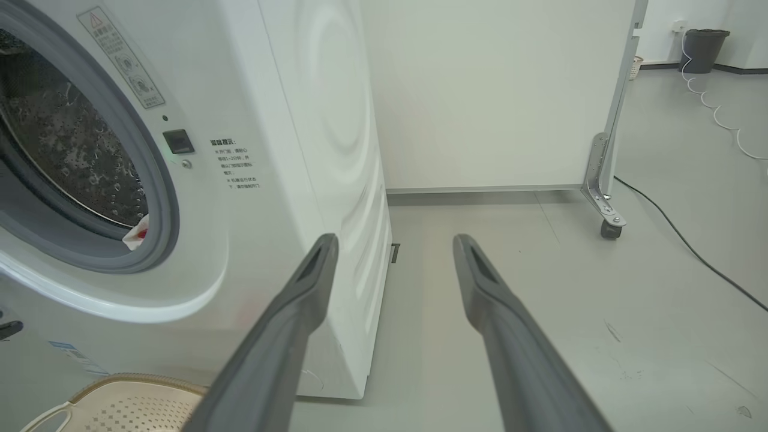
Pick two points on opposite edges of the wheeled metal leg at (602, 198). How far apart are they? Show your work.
Physical span ~ 24.2 cm
Endpoints: (592, 147), (610, 237)
Span in pixels = sqrt((610 - 592)**2 + (237 - 147)**2) = 92 px
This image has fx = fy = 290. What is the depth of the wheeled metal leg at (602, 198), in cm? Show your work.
Distance from the camera = focal length * physical span / span in pixels = 290 * 24.2 / 92 = 76.3 cm
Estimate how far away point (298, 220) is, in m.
0.269
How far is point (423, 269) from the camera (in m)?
0.717
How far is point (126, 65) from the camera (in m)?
0.215
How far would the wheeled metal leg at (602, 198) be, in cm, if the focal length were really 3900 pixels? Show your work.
Distance from the camera = focal length * physical span / span in pixels = 3900 * 24.2 / 92 = 1025.9 cm
